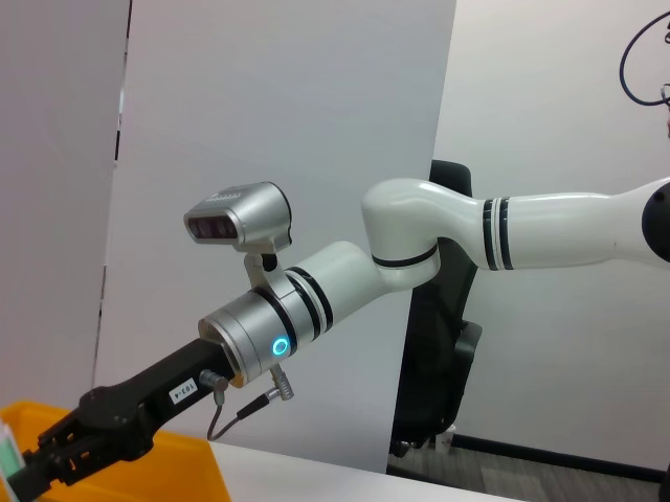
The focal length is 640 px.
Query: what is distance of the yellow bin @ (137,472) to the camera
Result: approx. 554 millimeters
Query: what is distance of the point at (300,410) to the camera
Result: approx. 847 millimeters
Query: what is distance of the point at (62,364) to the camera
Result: approx. 774 millimeters
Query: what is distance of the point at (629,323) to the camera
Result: approx. 2718 millimeters
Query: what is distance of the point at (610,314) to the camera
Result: approx. 2717 millimeters
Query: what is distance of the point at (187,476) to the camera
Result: approx. 544 millimeters
